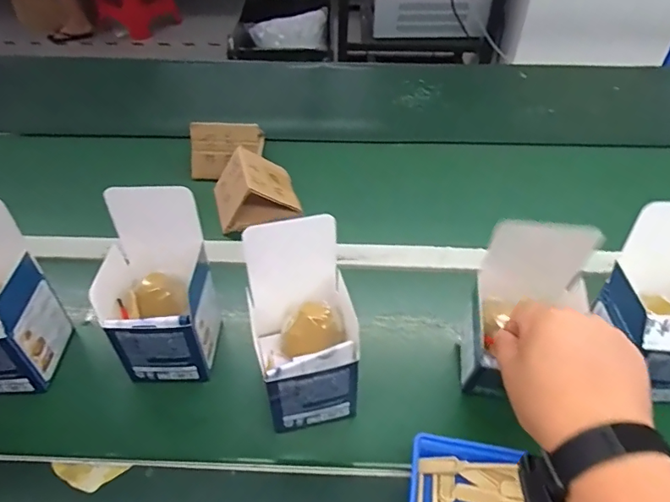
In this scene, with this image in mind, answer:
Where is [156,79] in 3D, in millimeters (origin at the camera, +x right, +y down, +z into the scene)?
(-446, -427, 1207)

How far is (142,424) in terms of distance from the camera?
57.8 centimetres

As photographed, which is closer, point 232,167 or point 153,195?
point 153,195

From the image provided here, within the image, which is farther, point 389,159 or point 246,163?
point 389,159

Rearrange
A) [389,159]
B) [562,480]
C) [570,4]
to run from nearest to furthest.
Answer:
[562,480], [389,159], [570,4]

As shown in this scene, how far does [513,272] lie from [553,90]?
2.493 feet

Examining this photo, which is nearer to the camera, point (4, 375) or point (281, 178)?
point (4, 375)

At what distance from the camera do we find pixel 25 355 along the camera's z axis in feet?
1.486

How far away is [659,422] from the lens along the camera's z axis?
494mm

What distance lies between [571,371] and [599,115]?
0.741m

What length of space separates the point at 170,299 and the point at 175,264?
35 mm

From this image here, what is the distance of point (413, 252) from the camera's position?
0.631m

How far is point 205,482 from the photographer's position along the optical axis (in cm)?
42.0

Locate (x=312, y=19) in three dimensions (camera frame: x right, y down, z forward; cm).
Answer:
(-12.3, -127.4, 266.0)

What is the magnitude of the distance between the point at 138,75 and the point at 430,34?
56.10 inches

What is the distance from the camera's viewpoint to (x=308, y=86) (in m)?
1.019

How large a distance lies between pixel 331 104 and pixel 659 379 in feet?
2.723

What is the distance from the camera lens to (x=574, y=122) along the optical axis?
893 mm

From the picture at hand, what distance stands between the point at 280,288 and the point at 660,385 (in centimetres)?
37.1

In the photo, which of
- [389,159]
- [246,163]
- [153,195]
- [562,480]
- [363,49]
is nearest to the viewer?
[562,480]

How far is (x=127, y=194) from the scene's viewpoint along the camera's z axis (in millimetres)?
434

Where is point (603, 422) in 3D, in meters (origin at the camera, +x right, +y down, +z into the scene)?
(0.157, 0.100, 0.284)

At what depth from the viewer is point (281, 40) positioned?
8.806 ft
